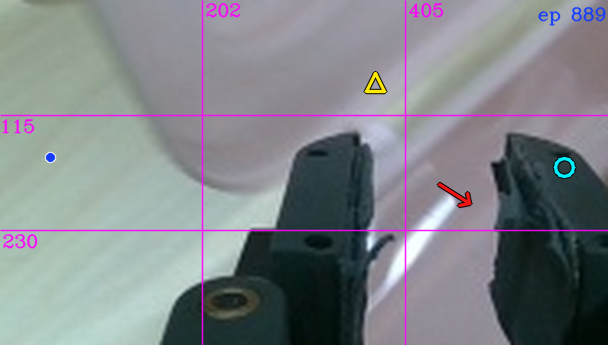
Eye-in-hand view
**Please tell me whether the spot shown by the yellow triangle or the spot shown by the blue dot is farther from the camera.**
It would be the spot shown by the blue dot.

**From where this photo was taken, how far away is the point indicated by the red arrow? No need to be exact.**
Roughly 29cm.

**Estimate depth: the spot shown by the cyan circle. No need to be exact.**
It's roughly 9cm from the lens.

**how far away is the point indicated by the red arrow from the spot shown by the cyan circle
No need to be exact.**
Estimated: 20cm.

